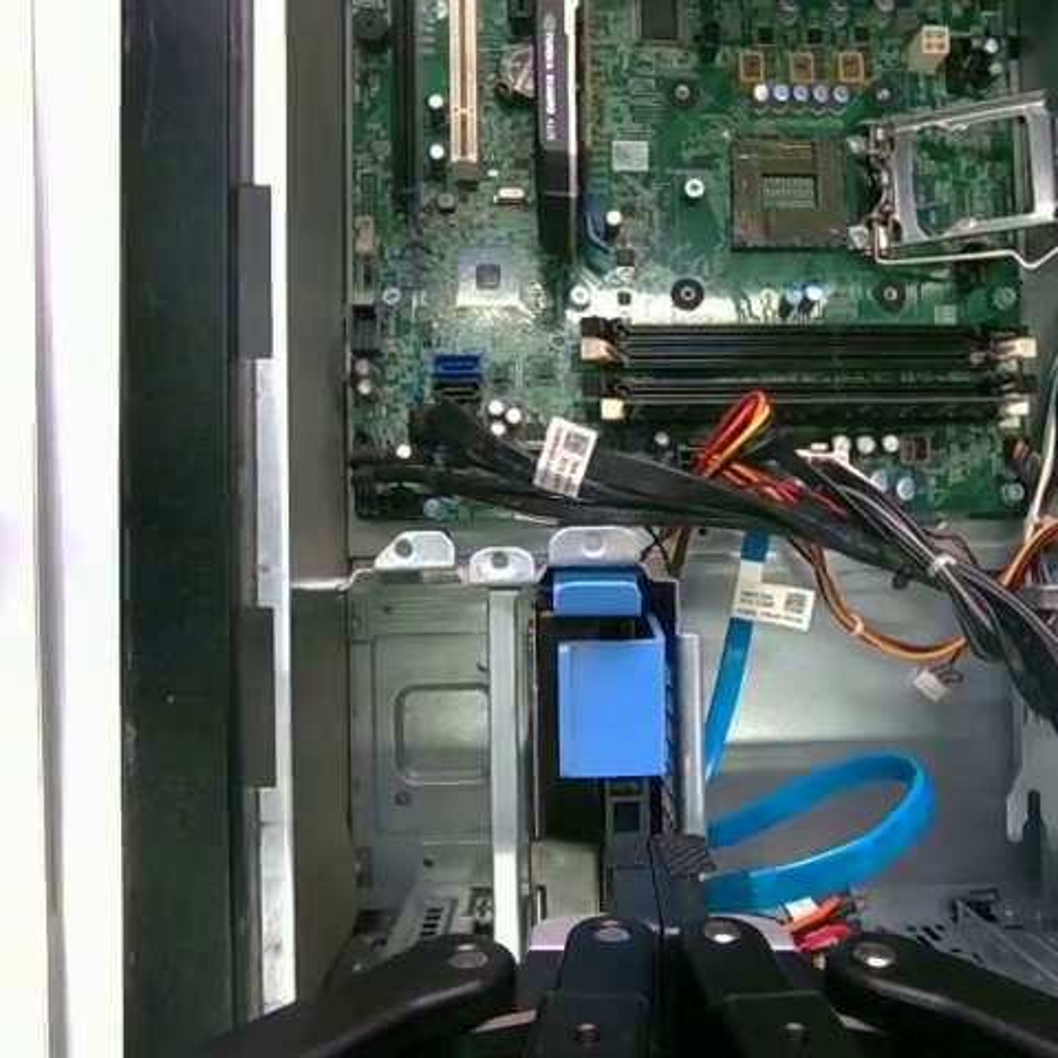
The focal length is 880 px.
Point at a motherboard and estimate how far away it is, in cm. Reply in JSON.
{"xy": [635, 210], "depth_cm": 31.6}
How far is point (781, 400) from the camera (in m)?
0.297
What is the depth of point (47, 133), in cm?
32.4
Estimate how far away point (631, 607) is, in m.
0.167
